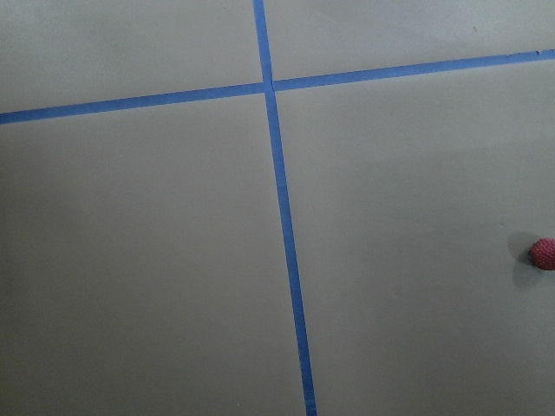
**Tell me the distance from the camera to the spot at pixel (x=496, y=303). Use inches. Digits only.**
15.4

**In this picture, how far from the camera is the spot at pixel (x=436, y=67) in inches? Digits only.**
15.4

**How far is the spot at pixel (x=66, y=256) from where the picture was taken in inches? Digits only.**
14.8

